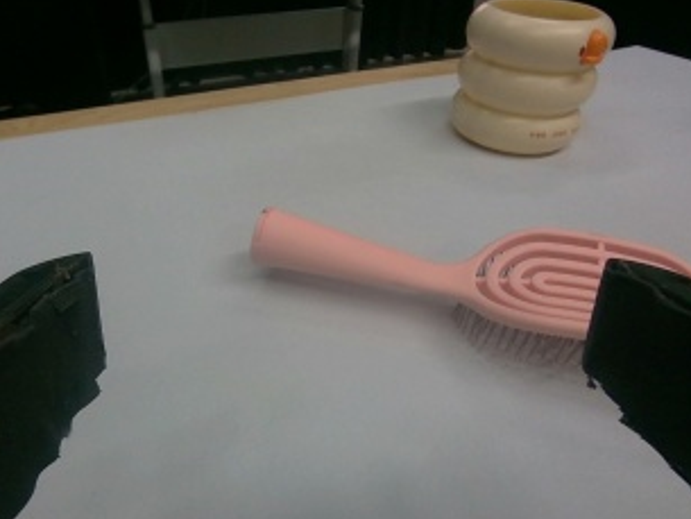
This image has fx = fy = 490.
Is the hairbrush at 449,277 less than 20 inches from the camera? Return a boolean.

true

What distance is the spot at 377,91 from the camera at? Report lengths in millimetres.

500 millimetres

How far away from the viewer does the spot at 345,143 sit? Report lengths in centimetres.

40.2 centimetres

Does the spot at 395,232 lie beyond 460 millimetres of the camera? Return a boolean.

false

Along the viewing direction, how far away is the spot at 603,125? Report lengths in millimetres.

464 millimetres

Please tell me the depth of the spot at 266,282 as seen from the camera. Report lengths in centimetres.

26.4 centimetres

